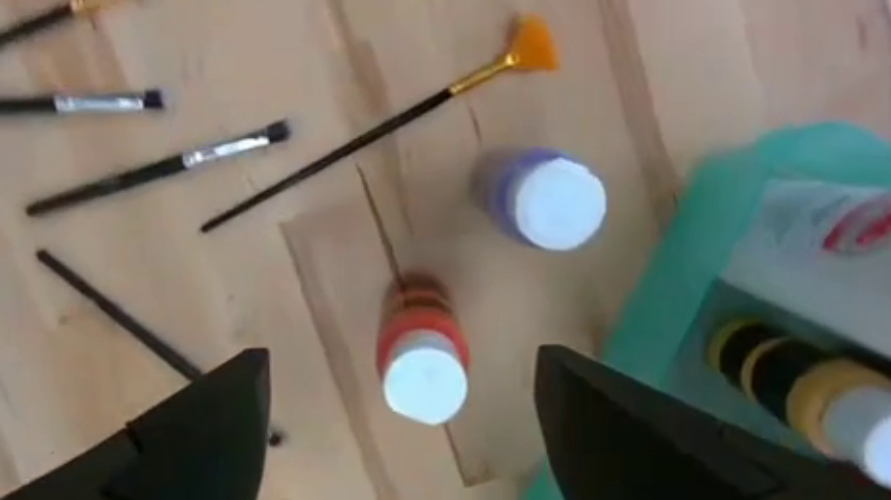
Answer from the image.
What's the camera depth reading for the red paint bottle seen at (422, 354)? Roughly 19.7 cm.
by how far is the fan-tipped brush seen at (381, 127) above or below the gripper axis in the wrist cam image Up by 1.8 cm.
Give the lateral move that would center the gripper on the red paint bottle seen at (422, 354). Right by 0.9 cm.
The fan-tipped brush seen at (381, 127): still ahead of the fingertips after they advance 30 cm in the direction they face? Nope.
In gripper coordinates, how is the purple bottle seen at (543, 199) offset from the fingertips? Right by 4.3 cm, up by 1.1 cm, forward by 8.4 cm.
